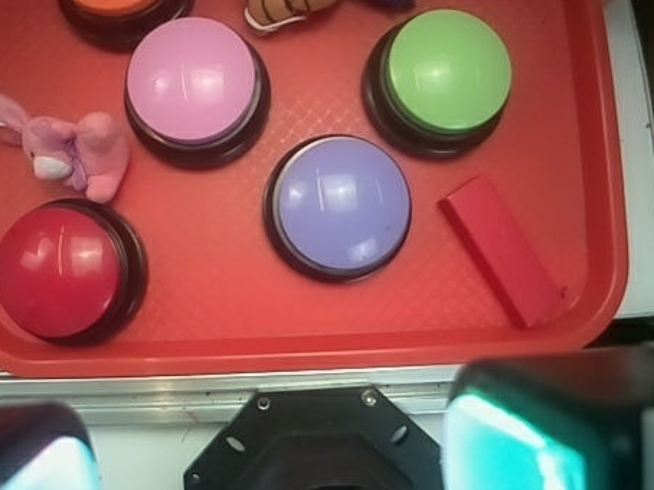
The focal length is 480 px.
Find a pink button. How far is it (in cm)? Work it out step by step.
Location: (195, 87)
Edge pixels: (126, 85), (262, 85)
Size in the image = 262 - 126 = 136 px
Physical size ≈ 7.4 cm
Distance = focal length × physical size / size in the image = 480 × 7.4 / 136 = 26.1 cm
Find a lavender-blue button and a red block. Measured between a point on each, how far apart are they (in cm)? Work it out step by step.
Lavender-blue button: pixel (343, 205), depth ≈ 25.6 cm
Red block: pixel (500, 250), depth ≈ 27.9 cm
Offset in the image plane ≈ 9.9 cm
Depth offset = 27.9 - 25.6 = 2.3 cm
Straight-line distance = √(offset in the image plane² + depth offset²) = √(9.9² + 2.3²) = 10.2 cm
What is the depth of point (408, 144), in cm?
27.9
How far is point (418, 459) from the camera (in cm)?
26.3
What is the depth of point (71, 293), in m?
0.25
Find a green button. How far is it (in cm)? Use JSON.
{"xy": [447, 71], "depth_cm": 25.5}
